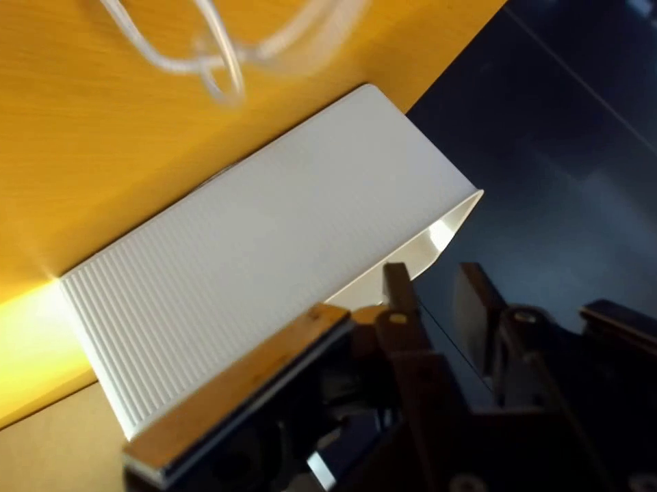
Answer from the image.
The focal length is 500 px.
The scene depth at the spot at (378, 87) is 0.51 m.
The scene depth at the spot at (68, 459) is 0.68 m.
The spot at (50, 185) sits 0.34 m from the camera.
As the crow flies, the spot at (252, 101) to the spot at (608, 108) is 0.85 m.
